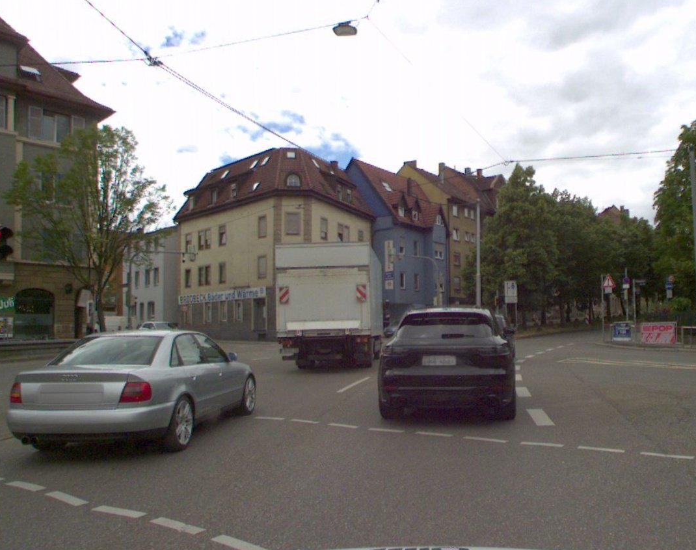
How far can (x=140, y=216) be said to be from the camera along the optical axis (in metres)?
31.4

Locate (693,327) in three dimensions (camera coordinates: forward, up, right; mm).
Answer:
(25822, -2221, 14999)

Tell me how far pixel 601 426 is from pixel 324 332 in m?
9.65

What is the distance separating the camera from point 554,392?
1138cm

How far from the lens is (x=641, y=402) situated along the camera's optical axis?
386 inches

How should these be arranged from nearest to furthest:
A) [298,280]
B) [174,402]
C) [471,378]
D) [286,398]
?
[174,402], [471,378], [286,398], [298,280]

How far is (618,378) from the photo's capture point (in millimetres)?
13702

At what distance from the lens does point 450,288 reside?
219 ft

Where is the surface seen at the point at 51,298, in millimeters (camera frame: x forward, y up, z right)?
(41421, -1563, -18271)

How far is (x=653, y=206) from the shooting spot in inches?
2009

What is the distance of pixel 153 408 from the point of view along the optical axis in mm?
6773

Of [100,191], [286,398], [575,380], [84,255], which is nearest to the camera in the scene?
[286,398]

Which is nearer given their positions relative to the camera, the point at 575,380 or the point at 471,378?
the point at 471,378

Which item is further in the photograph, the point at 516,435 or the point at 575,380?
the point at 575,380

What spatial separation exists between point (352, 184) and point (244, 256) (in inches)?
451

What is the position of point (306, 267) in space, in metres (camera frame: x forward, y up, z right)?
(16.96, 0.18, -1.02)

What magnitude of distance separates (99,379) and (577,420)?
6.01 meters

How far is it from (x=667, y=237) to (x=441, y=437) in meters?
49.1

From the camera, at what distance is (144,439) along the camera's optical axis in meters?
6.67

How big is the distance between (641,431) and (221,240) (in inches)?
1997

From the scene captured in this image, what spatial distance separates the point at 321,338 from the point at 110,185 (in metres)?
18.9

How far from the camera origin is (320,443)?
7.43 meters

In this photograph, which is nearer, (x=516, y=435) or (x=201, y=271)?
(x=516, y=435)
